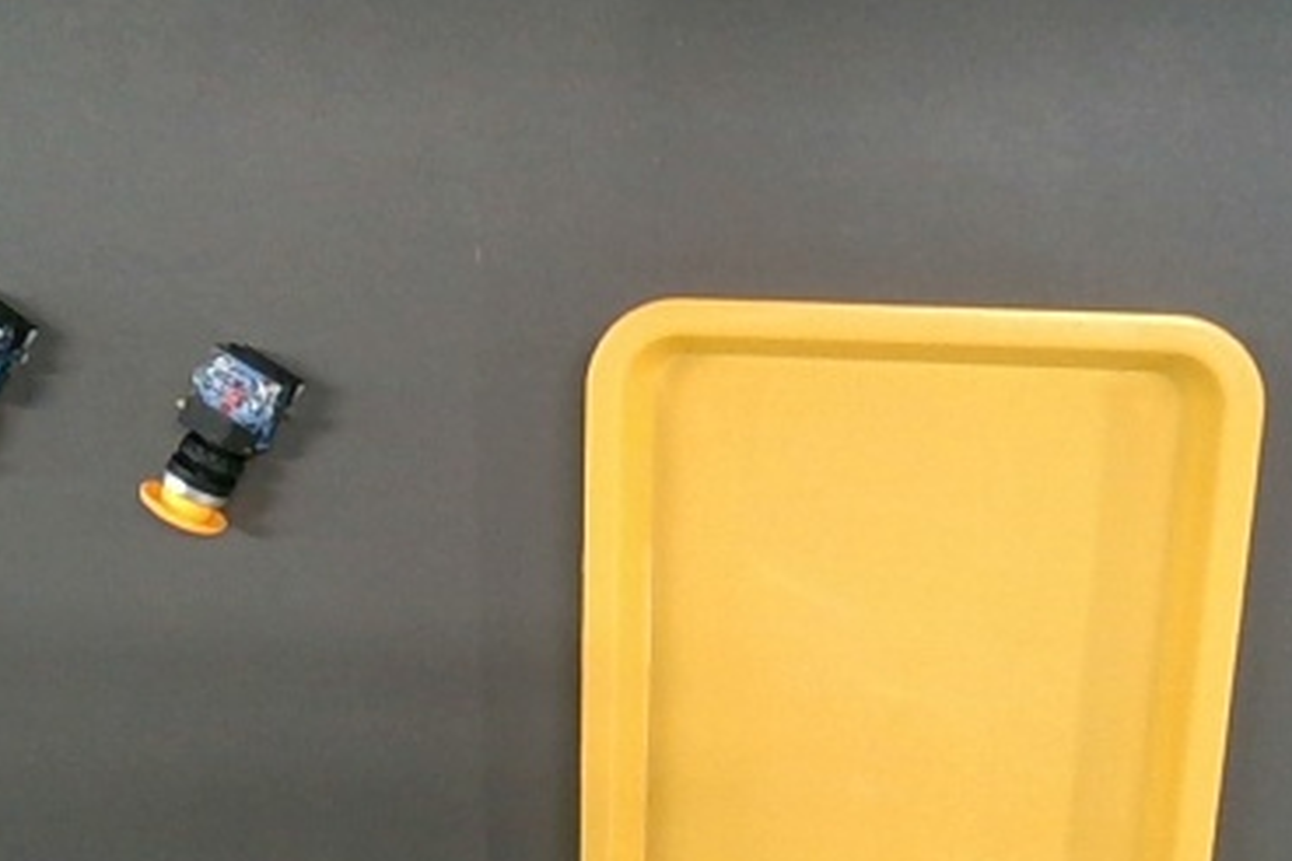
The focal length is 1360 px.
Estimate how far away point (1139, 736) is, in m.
0.579
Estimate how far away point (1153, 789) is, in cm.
57.7
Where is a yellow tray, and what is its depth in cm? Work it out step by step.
Pixel: (922, 691)
Endpoints: (582, 681), (1230, 703)
Apparent span = √((1230 − 582)² + (703 − 681)²) = 648 px
Real span ≈ 26.7 cm
Depth = focal length × real span ÷ apparent span = 1360 × 26.7 ÷ 648 = 56.0 cm
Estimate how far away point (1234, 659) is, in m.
0.570
